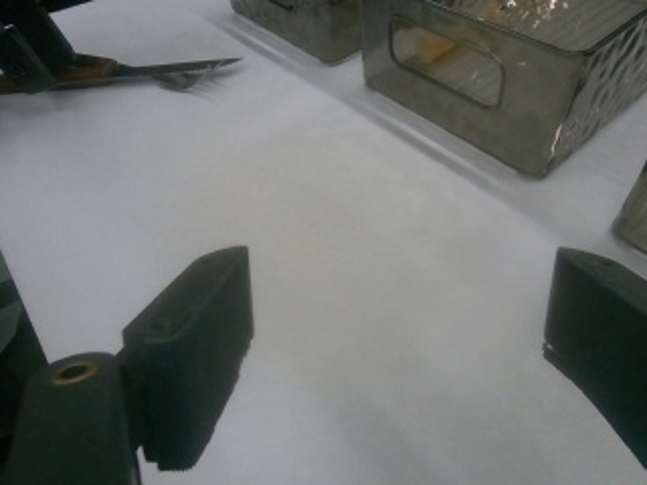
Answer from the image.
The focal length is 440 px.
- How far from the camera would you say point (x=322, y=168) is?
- About 269 mm.
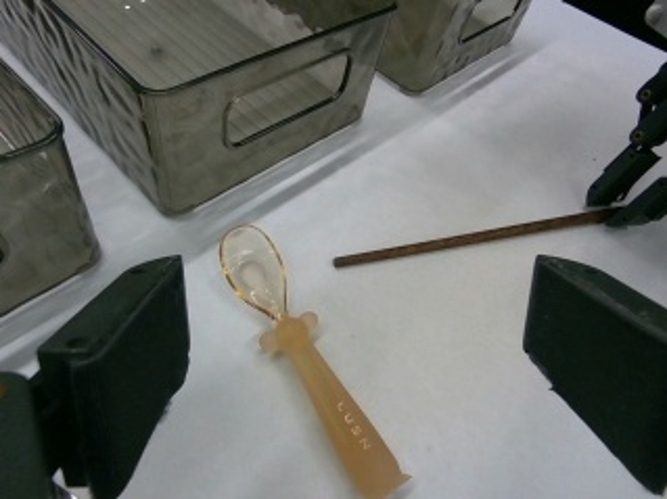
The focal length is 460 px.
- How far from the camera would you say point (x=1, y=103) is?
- About 195 mm.
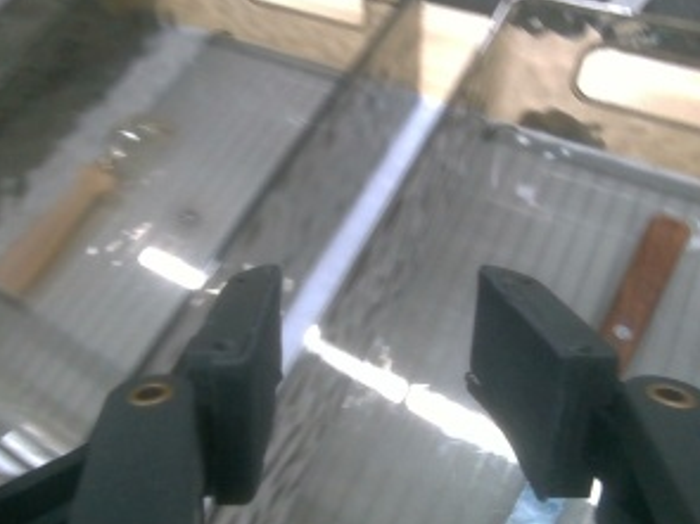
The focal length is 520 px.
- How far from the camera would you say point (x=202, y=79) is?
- About 317 mm.
